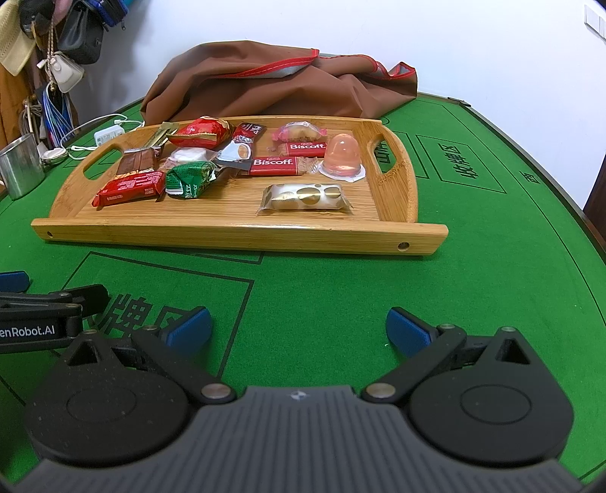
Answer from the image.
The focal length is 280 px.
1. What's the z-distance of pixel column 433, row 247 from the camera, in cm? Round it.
Measured from the camera, pixel column 433, row 247 is 18 centimeters away.
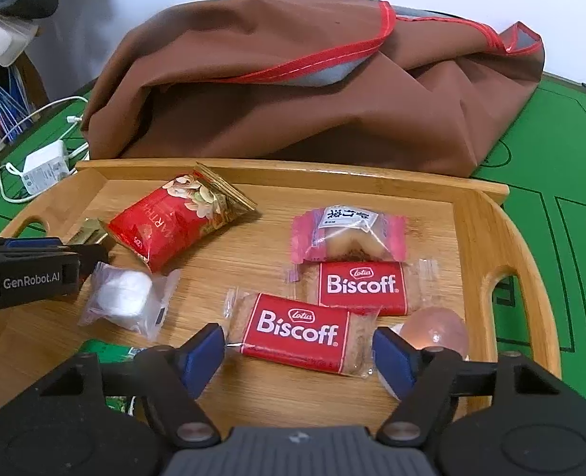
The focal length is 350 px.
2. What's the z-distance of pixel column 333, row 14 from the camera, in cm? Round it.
Measured from the camera, pixel column 333, row 14 is 25 centimeters away.
